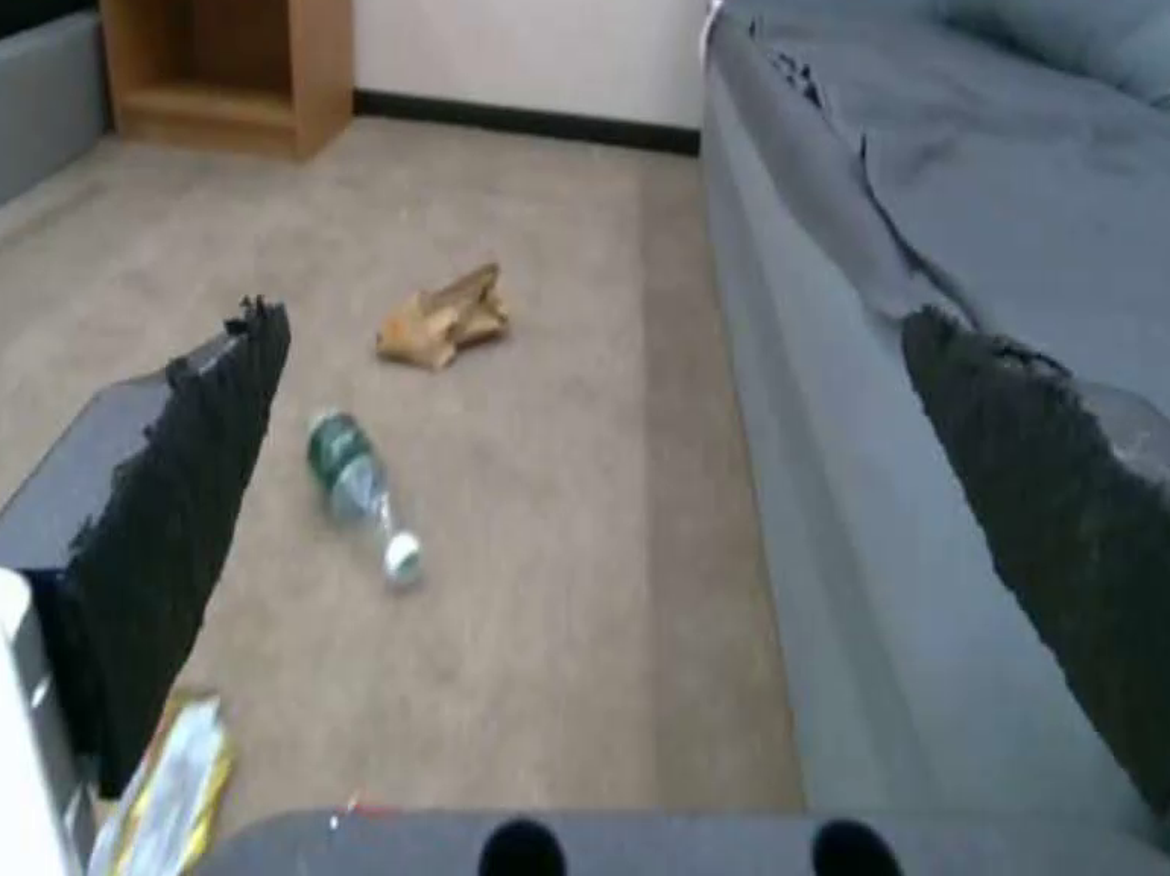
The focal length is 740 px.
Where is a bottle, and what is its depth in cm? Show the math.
Position in the image: (345, 462)
Edge pixels: (332, 515), (388, 489)
Span in pixels = √((388 − 332)² + (515 − 489)²) = 62 px
Actual span ≈ 5.6 cm
Distance = focal length × actual span / span in pixels = 740 × 5.6 / 62 = 66.8 cm
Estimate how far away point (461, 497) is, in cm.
76.8
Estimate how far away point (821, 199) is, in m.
0.573
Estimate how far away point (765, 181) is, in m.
0.771
